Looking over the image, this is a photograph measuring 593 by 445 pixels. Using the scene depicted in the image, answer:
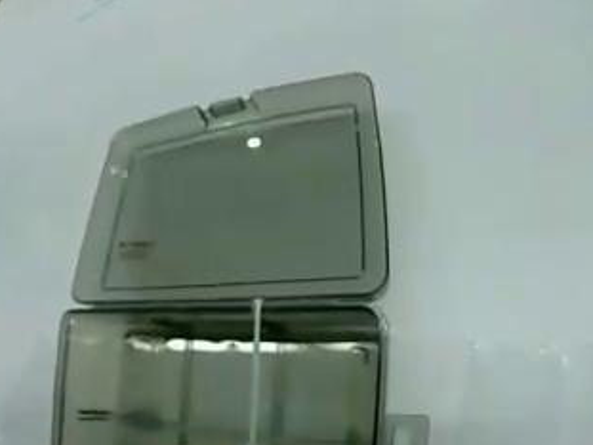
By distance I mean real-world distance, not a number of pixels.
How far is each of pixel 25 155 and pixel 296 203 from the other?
0.310m

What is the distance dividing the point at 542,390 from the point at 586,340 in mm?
32

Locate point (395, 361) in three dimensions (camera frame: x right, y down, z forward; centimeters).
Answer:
(4.6, 6.2, 17.2)

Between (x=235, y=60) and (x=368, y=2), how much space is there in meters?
0.107

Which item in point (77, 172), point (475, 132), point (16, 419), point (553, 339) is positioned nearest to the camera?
point (553, 339)

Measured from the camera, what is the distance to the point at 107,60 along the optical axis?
13.40 inches

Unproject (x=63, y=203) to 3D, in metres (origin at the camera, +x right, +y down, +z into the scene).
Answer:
(-0.183, -0.020, 0.284)

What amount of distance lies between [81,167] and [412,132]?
249 mm

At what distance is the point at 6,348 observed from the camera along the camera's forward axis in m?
0.253

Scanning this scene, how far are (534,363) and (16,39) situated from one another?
0.749 m

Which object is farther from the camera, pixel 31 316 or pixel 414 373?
pixel 31 316

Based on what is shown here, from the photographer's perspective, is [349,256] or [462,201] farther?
[462,201]

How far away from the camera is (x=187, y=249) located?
0.645ft

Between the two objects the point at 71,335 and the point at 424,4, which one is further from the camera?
the point at 424,4

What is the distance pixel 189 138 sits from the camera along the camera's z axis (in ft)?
0.750

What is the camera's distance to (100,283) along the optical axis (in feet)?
0.655

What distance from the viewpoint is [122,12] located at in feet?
1.222

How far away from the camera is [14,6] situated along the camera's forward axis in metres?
0.596

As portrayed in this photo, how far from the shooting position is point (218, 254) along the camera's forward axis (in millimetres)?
190

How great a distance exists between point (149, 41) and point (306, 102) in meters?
0.208

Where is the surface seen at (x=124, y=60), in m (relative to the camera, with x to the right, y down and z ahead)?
(-0.152, -0.155, 0.329)

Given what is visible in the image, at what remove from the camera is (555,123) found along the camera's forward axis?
18.8 centimetres

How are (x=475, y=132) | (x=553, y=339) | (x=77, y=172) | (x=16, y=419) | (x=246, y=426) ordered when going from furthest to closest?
(x=77, y=172)
(x=16, y=419)
(x=475, y=132)
(x=246, y=426)
(x=553, y=339)
